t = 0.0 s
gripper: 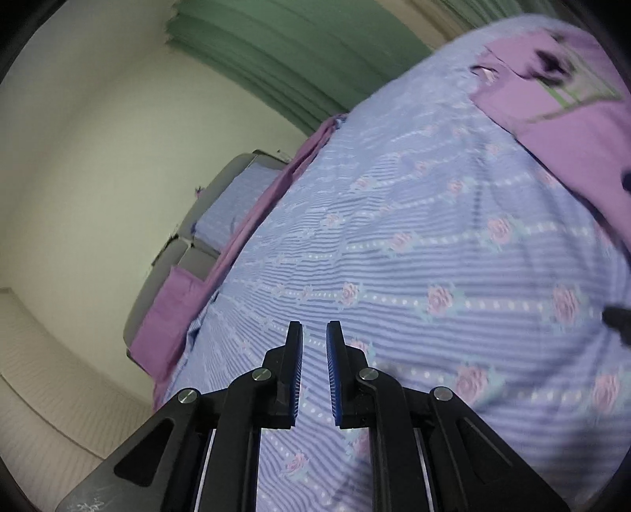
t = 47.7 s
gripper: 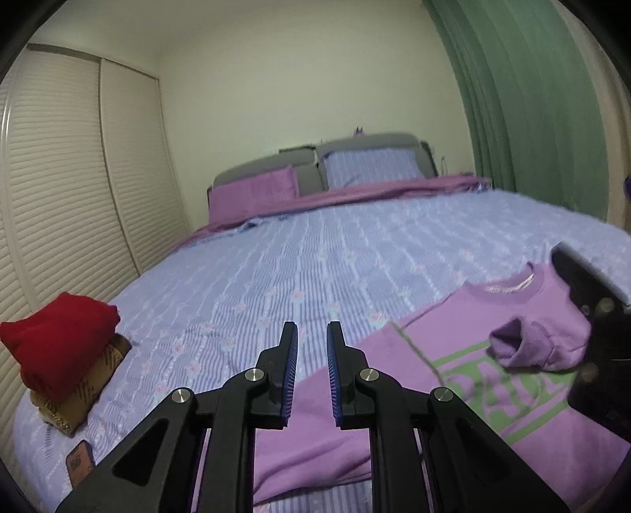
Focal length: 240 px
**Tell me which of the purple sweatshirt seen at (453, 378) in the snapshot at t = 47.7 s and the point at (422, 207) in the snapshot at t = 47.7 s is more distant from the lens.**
The point at (422, 207) in the snapshot at t = 47.7 s.

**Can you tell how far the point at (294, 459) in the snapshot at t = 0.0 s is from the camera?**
Roughly 0.18 m.

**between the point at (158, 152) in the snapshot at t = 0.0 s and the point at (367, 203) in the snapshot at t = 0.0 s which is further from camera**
The point at (158, 152) in the snapshot at t = 0.0 s.

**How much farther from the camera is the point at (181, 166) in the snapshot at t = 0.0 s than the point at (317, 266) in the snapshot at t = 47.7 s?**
1.51 m.

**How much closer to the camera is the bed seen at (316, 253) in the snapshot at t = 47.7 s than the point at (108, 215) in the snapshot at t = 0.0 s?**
1.03 m.

